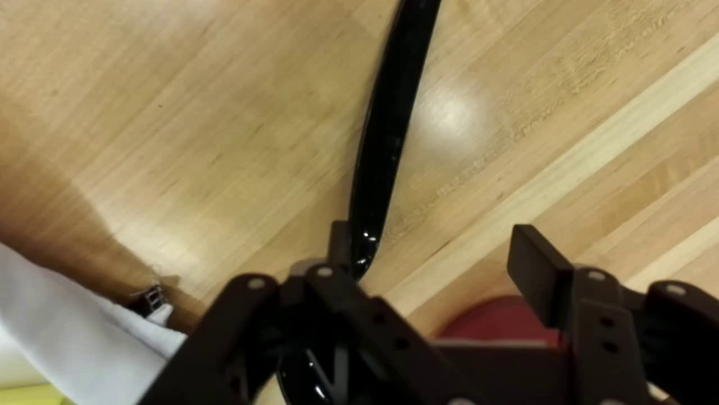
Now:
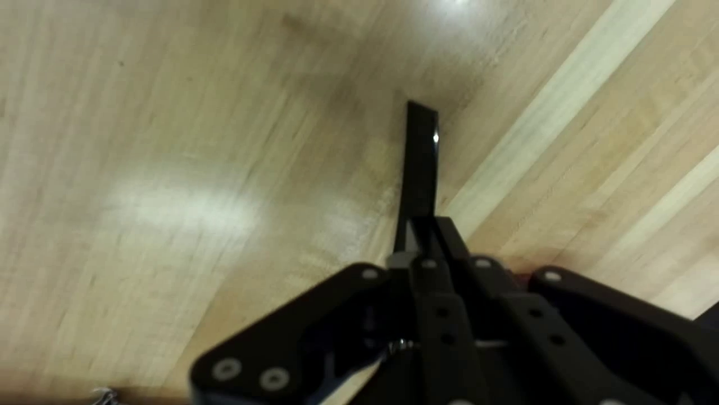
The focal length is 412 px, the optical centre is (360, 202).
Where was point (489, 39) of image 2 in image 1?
[577, 72]
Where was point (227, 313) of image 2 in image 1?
[295, 239]
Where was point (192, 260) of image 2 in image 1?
[298, 173]
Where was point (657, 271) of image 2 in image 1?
hidden
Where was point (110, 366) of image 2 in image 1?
[174, 256]
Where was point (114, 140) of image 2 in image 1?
[305, 43]
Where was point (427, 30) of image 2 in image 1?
[542, 48]
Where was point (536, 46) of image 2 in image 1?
[605, 91]
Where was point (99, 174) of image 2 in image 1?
[278, 66]
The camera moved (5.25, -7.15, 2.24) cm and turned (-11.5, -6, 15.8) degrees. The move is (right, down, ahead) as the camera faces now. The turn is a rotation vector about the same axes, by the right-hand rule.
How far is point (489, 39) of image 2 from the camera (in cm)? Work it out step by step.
Match in image 1: (577, 72)
Lens distortion: small
Without the rotation = (577, 72) rotated by (11.5, 6, -15.8) degrees = (598, -111)
Disparity in y = -111 − 39 = -150 px
Pixels from centre = -111 − 202 = -313 px
Depth = (focal length × move down − pixels from centre × move ahead) / disparity = (412 × (-7.15) − (-313) × 2.24) / (-150) = (-2945.8 − (-701.12)) / (-150) = -2244.68 / (-150) = 15.0 cm
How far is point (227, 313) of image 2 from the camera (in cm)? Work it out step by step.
Match in image 1: (295, 239)
Lens distortion: small
Without the rotation = (295, 239) rotated by (11.5, 6, -15.8) degrees = (339, 167)
Disparity in y = 167 − 313 = -146 px
Pixels from centre = 167 − 202 = -35 px
Depth = (focal length × move down − pixels from centre × move ahead) / disparity = (412 × (-7.15) − (-35) × 2.24) / (-146) = (-2945.8 − (-78.4)) / (-146) = -2867.4 / (-146) = 19.6 cm
